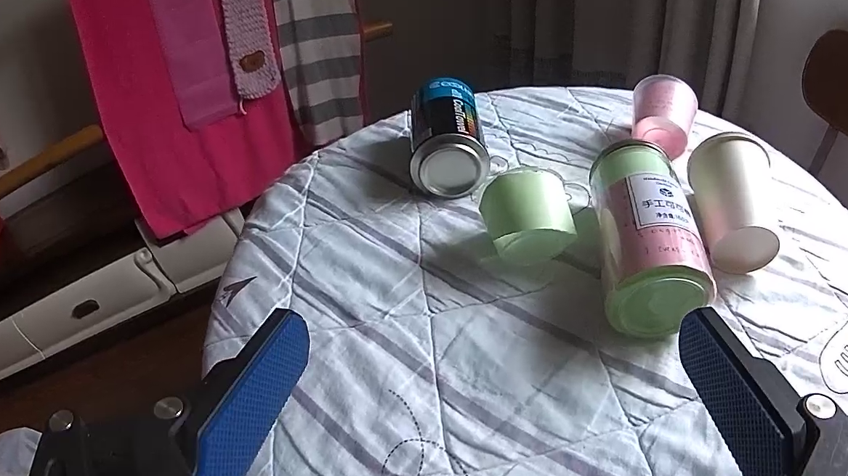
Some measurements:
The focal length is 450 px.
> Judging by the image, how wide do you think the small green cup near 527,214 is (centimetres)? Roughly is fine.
6 cm.
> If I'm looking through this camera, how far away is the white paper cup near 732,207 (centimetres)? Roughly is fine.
28 cm.
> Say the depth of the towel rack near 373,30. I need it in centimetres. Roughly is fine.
103 cm.
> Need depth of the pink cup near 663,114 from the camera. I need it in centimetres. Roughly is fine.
38 cm.
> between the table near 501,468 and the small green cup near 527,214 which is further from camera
The small green cup.
